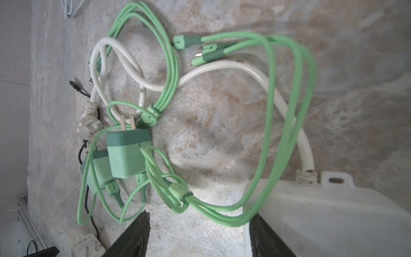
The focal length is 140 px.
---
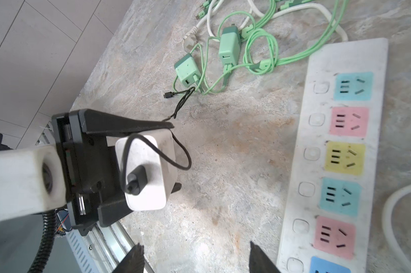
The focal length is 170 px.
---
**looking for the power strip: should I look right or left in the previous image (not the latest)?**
left

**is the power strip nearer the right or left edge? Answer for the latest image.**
right

